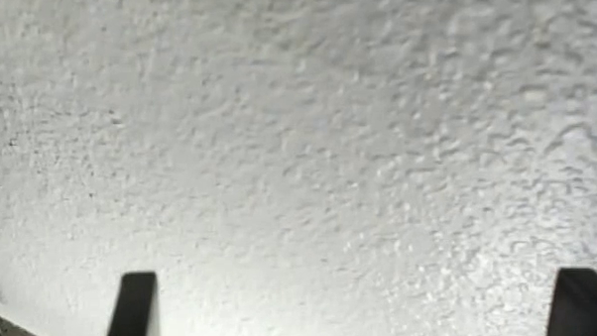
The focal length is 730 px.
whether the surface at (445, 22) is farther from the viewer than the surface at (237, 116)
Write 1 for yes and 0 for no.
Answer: 0
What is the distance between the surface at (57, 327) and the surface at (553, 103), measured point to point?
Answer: Around 451 mm
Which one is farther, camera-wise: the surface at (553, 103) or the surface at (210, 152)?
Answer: The surface at (210, 152)
